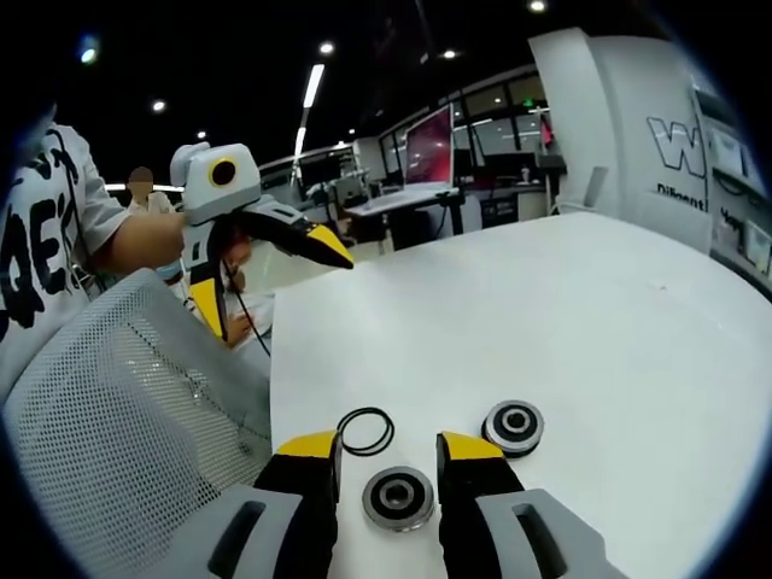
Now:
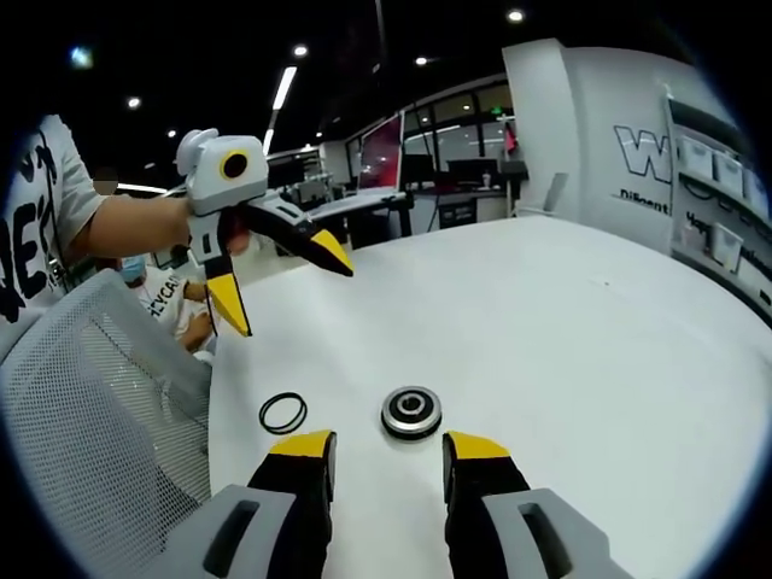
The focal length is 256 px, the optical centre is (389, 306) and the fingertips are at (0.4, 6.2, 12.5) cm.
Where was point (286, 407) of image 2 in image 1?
[370, 425]
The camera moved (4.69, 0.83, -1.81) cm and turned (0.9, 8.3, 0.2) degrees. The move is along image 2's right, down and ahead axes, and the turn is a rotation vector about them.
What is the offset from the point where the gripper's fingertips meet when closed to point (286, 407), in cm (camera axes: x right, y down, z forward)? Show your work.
In image 1: (370, 425)
Lens distortion: too large to triangulate
Depth by eye ≈ 19.9 cm
Right of the camera ≈ -9.0 cm
Down from the camera ≈ 8.8 cm
From the fingertips = (right, down, depth) − fingertips = (-9.0, 8.8, 19.9) − (0.4, 6.2, 12.5) = (-9.4, 2.6, 7.4) cm
If I closed now, would that point be between the fingertips? no
